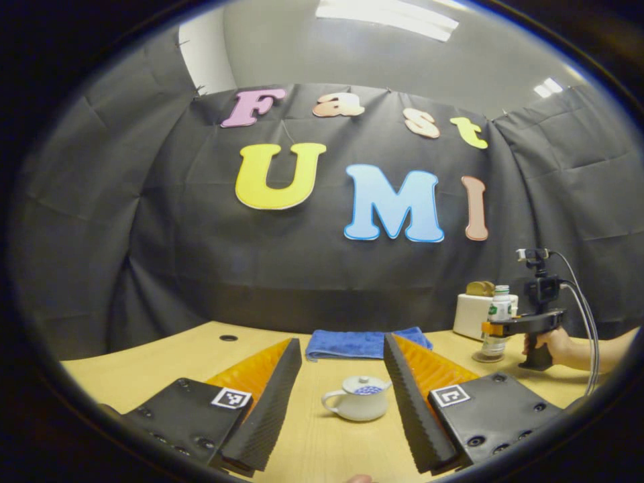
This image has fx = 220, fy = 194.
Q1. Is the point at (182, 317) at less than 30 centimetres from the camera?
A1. No

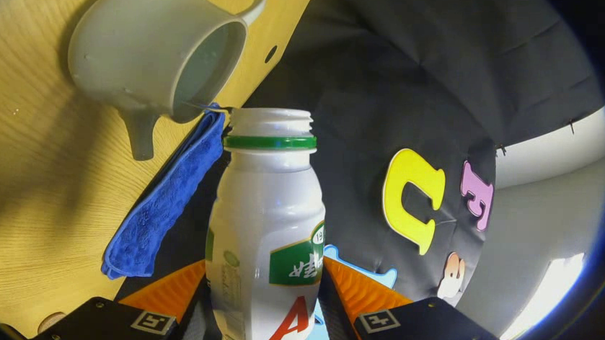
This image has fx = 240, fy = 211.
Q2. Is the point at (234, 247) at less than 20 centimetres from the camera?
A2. Yes

